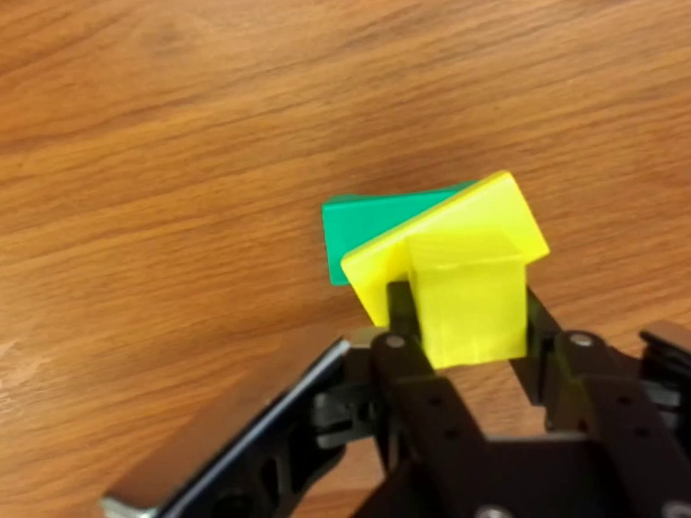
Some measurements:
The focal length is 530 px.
Query: So which is further, the flatter yellow block @ [484, 211] or the point at [214, 207]?
Result: point at [214, 207]
Query: Which of the yellow building block @ [470, 306] or the point at [237, 231] is the shorter distance from the camera?
Result: yellow building block @ [470, 306]
Query: Is the point at [187, 92] nearer the camera than the point at [574, 344] is?
Result: no
Query: Quick one: depth of the point at [497, 389], in meters? Just the number.
Result: 0.221
Query: Need the closer of the point at [542, 182] and the point at [38, 286] to the camera.
Result: point at [542, 182]
